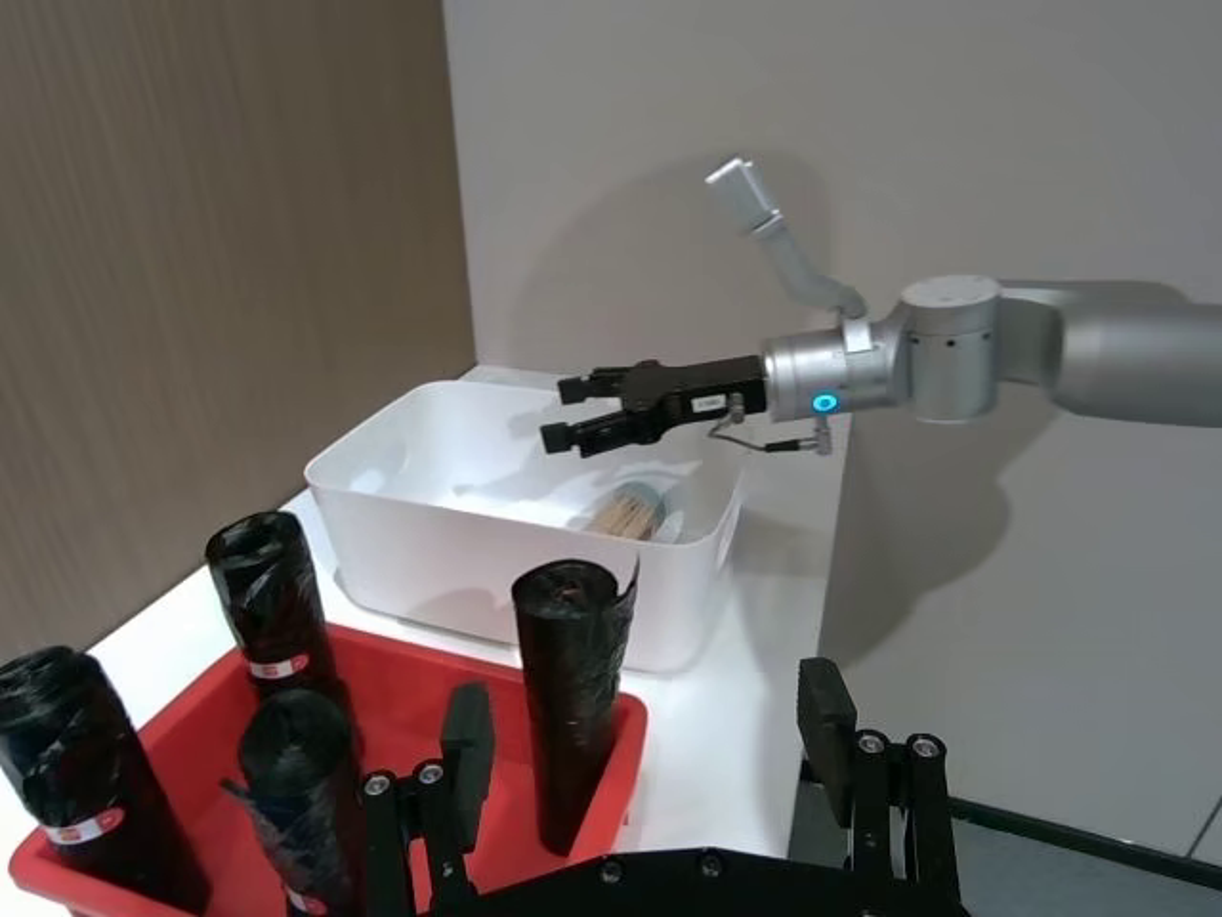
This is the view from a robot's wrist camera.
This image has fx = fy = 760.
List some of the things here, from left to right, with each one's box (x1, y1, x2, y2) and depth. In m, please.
black plastic bag roll: [0, 648, 210, 913], 0.286 m
red plastic tray: [10, 625, 647, 917], 0.443 m
black plastic bag roll: [206, 512, 351, 716], 0.356 m
black plastic bag roll: [225, 690, 365, 917], 0.248 m
white plastic bin: [306, 380, 745, 671], 0.685 m
black plastic bag roll: [512, 560, 636, 856], 0.314 m

